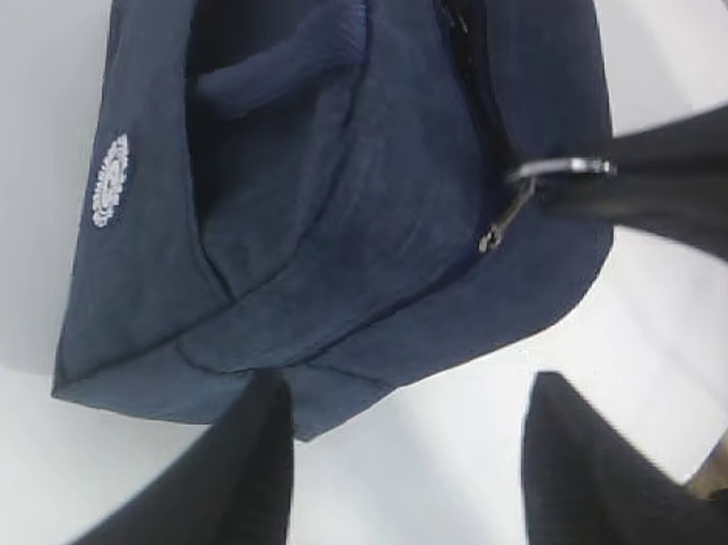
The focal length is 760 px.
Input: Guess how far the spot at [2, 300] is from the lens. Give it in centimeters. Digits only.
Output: 32.2
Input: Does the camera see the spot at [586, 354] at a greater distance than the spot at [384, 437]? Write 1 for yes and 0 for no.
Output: 1
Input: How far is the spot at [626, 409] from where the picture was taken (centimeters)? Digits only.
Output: 48.9
